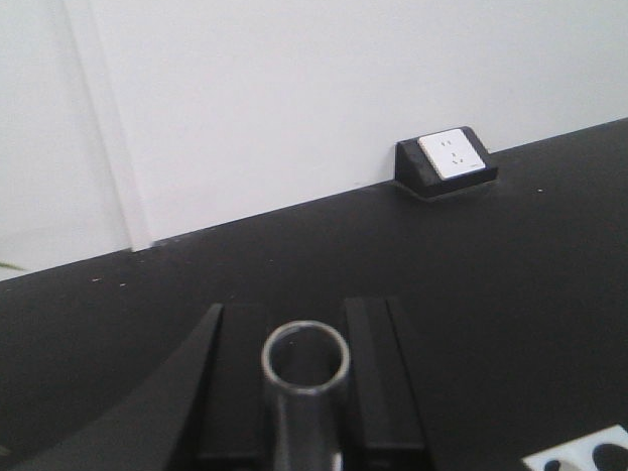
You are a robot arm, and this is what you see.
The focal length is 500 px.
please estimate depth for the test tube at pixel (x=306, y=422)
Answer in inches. 3.7 inches
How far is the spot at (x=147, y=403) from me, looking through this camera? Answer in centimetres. 8.1 centimetres
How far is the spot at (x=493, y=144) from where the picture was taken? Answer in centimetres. 93.2 centimetres
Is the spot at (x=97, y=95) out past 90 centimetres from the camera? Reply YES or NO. NO
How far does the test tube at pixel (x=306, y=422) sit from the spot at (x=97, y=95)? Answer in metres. 0.598 metres
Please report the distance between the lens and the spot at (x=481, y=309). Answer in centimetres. 57.1 centimetres
